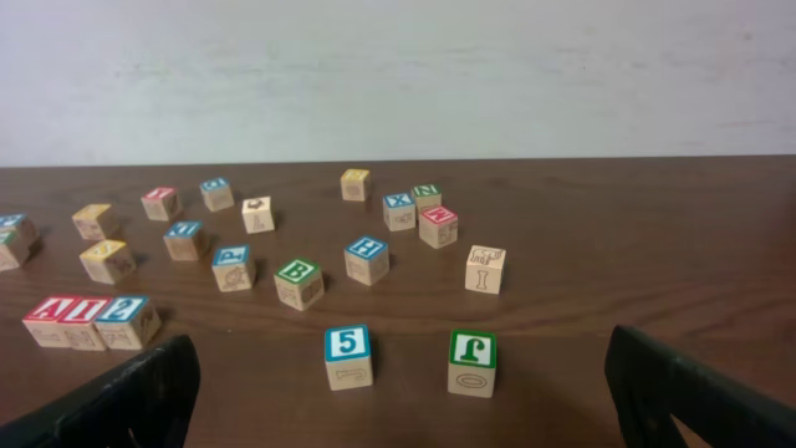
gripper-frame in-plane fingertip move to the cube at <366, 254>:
Left: 2.6 cm, then down: 10.6 cm
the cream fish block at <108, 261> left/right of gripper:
Left
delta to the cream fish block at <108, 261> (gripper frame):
Left: 27.3 cm, then down: 12.1 cm, then forward: 25.6 cm
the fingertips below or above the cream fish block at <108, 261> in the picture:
Below
